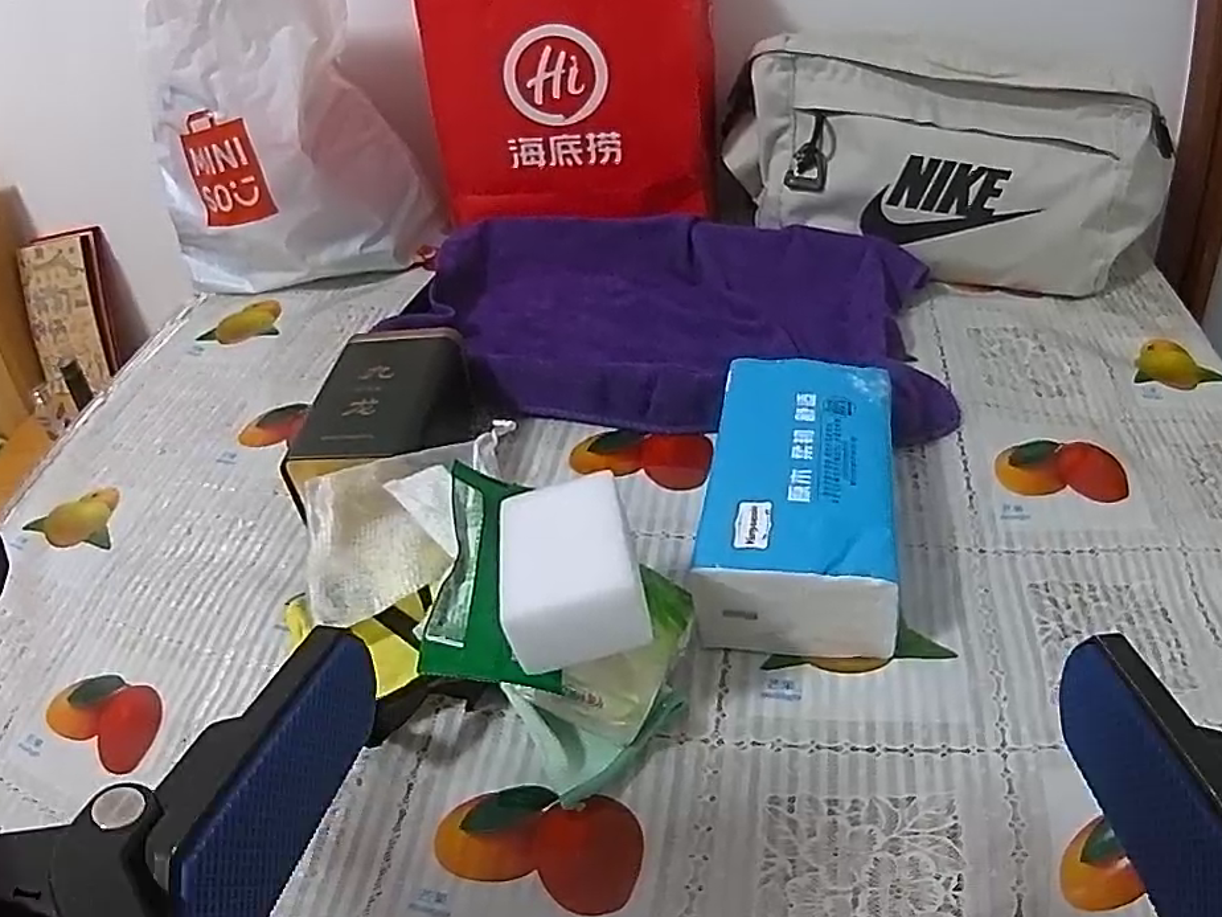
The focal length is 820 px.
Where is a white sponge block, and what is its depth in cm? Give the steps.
Location: (566, 563)
Edges: (499, 591), (633, 556)
Apparent span = √((633 - 499)² + (591 - 556)²) = 138 px
True span ≈ 5.1 cm
Distance from the camera = focal length × true span / apparent span = 820 × 5.1 / 138 = 30.3 cm
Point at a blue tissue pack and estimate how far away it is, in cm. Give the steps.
Location: (794, 539)
Edges: (702, 508), (893, 508)
Apparent span = 893 - 702 = 191 px
True span ≈ 8.4 cm
Distance from the camera = focal length × true span / apparent span = 820 × 8.4 / 191 = 36.1 cm
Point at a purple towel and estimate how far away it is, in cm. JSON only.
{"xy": [618, 323], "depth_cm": 58.3}
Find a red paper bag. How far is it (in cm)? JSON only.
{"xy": [566, 43], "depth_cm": 58.8}
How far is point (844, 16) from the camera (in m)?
0.684
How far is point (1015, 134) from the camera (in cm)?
58.4
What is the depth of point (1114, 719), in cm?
8.9
